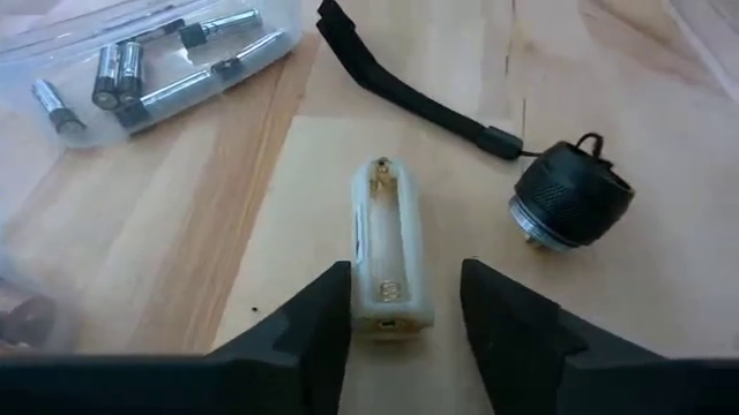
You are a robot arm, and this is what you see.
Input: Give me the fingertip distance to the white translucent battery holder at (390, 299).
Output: 0.016 m
